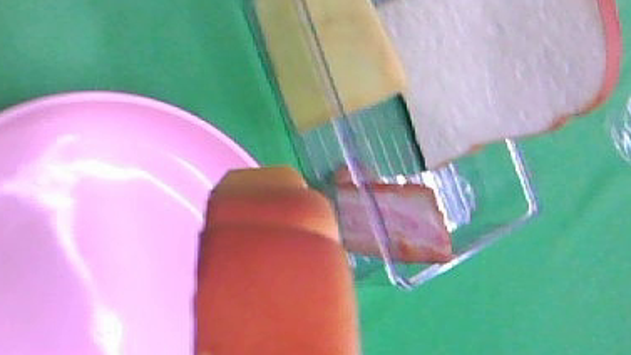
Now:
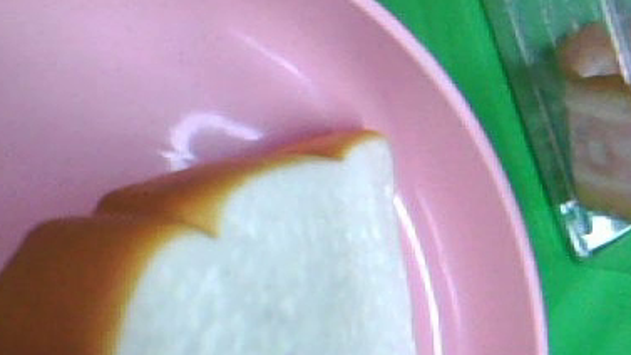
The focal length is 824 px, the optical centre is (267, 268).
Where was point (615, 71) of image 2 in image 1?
[350, 180]
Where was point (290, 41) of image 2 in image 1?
[195, 158]
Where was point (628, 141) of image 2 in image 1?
[360, 213]
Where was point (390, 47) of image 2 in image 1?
[241, 162]
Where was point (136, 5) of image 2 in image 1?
[126, 140]
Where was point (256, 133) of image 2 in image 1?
[179, 199]
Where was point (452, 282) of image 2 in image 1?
hidden
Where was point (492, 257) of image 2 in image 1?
hidden
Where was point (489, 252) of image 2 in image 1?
hidden
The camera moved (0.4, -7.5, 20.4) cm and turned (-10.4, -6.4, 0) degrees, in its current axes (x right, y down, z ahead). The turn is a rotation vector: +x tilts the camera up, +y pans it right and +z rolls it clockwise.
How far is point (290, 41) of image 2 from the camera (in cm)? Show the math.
Match in image 1: (195, 158)
Lens distortion: small
Corrected for the turn = (195, 158) rotated by (10.4, 6.4, 0) degrees = (286, 1)
Shift in y = 1 − 41 = -40 px
Pixels from centre = 1 − 268 = -267 px
Depth = (focal length × move down − pixels from centre × move ahead) ÷ shift = (824 × (-7.5) − (-267) × 20.4) ÷ (-40) = (-6180 − (-5446.8)) ÷ (-40) = -733.2 ÷ (-40) = 18.3 cm
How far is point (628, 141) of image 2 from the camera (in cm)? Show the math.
Match in image 1: (360, 213)
Lens distortion: small
Corrected for the turn = (360, 213) rotated by (10.4, 6.4, 0) degrees = (459, 56)
Shift in x = 459 − 628 = -169 px
Pixels from centre = 459 − 267 = 192 px
Depth = (focal length × move right − pixels from centre × move ahead) ÷ shift = (824 × 0.4 − 192 × 20.4) ÷ (-169) = (329.6 − 3916.8) ÷ (-169) = -3587.2 ÷ (-169) = 21.2 cm
